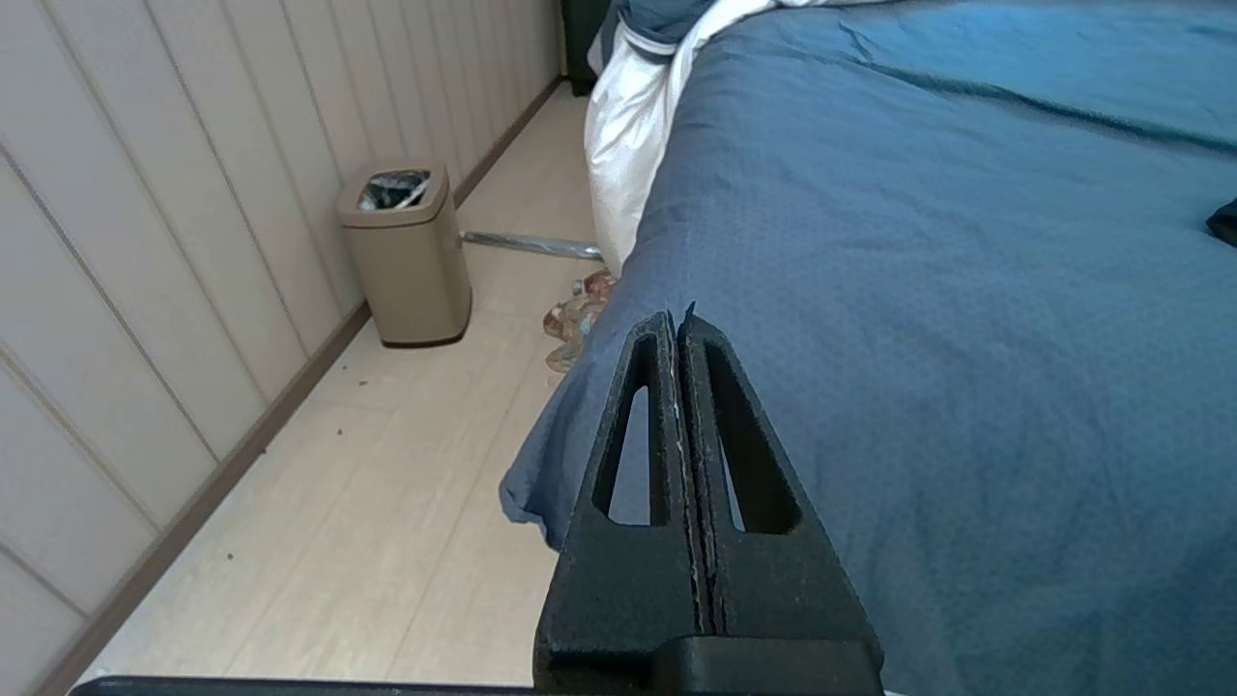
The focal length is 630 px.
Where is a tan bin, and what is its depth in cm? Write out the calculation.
Position in the image: (406, 255)
Edges: (386, 163), (423, 346)
Span in the image = sqrt((423 - 386)^2 + (346 - 163)^2) = 187 px
Actual span ≈ 30.7 cm
Depth = focal length * actual span / span in the image = 630 * 30.7 / 187 = 103.4 cm
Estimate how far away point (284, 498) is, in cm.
81.8
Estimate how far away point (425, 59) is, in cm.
121.5
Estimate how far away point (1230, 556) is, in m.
0.292
